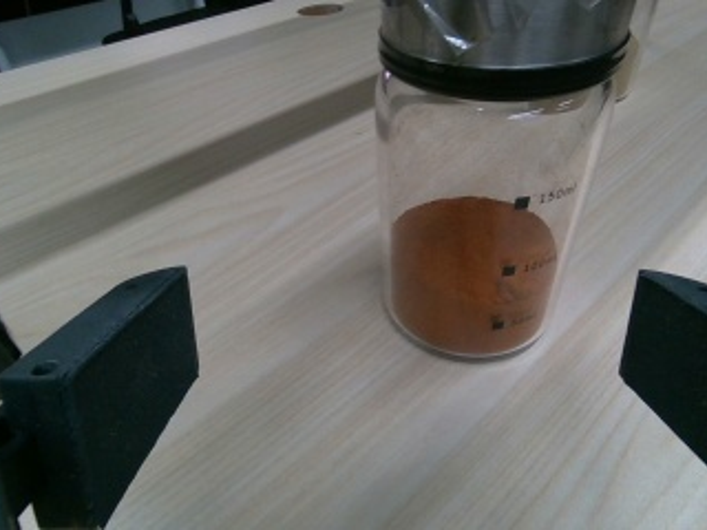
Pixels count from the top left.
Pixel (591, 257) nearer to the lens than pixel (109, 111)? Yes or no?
Yes.
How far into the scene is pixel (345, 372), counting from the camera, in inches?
6.4 inches.
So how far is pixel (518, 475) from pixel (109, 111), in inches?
13.7 inches.
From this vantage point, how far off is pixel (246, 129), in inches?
12.2 inches.
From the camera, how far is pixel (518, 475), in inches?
5.4 inches.
